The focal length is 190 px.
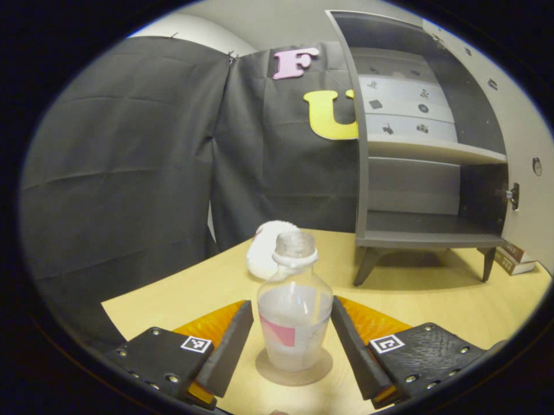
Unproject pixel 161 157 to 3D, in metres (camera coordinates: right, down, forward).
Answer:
(-0.544, -0.266, 0.711)

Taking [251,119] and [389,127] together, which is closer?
[389,127]

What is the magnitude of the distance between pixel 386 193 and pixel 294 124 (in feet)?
1.912

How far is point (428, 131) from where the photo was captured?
16.58 inches

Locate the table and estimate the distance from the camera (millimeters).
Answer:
[419, 300], 233 millimeters

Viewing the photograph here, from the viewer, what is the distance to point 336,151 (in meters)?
0.737

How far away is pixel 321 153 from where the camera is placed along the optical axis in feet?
2.524

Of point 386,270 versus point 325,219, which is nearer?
point 386,270

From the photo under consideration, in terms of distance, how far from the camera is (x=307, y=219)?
0.851m

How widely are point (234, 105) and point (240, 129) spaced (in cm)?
19.6

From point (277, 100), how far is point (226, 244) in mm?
985

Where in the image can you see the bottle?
[295,311]

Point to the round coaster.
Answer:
(294,378)

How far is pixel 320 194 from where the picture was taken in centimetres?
80.1

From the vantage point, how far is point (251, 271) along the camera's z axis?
0.419 metres

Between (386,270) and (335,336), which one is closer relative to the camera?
(335,336)

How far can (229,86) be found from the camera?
887 millimetres

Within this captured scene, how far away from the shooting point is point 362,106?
0.848ft

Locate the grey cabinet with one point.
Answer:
(425,155)

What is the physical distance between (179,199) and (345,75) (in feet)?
3.615

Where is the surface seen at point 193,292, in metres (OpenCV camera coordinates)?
(-0.190, 0.212, 0.341)
